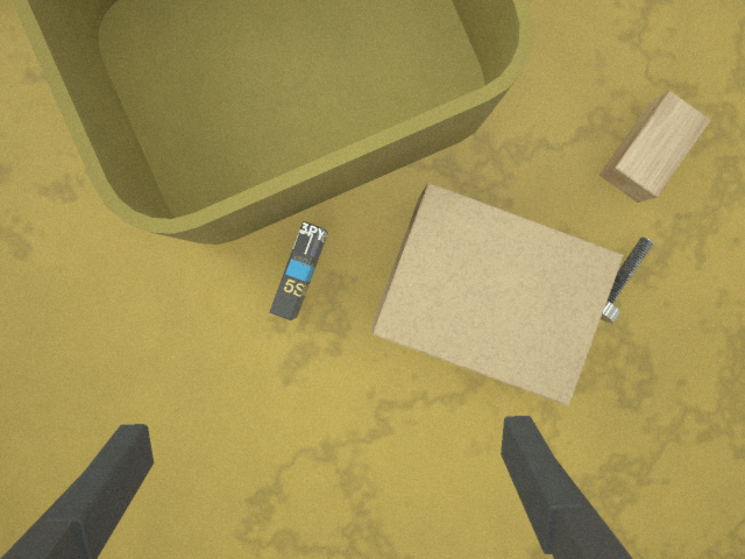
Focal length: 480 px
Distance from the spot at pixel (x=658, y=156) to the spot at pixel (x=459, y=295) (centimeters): 14.0
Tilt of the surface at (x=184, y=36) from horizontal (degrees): 0
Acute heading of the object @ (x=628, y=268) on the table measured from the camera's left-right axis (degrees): 56
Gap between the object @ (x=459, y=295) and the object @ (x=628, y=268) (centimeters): 0.4
